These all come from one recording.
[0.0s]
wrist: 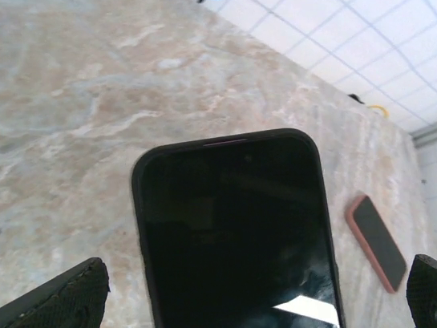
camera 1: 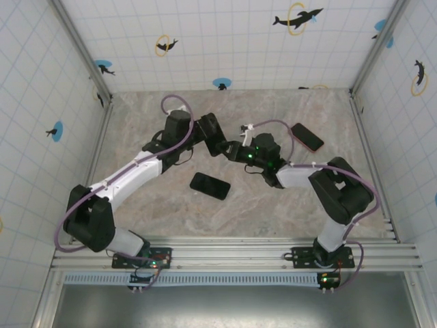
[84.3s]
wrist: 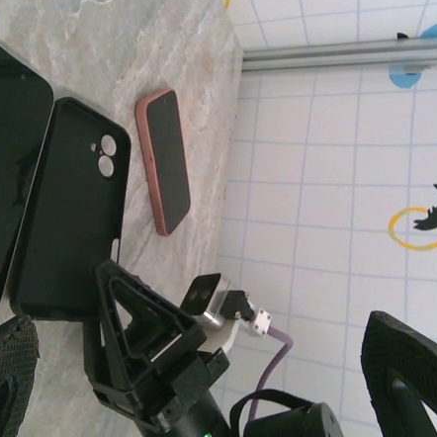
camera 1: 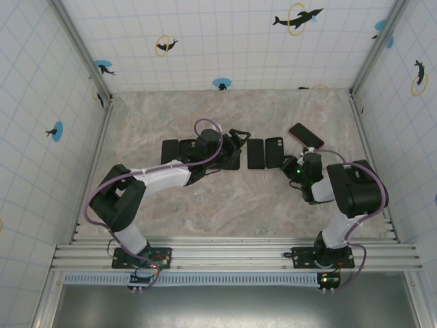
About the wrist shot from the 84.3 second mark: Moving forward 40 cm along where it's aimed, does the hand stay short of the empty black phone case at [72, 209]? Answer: No.
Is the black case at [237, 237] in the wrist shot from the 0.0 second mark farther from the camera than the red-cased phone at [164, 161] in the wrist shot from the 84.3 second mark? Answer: No.
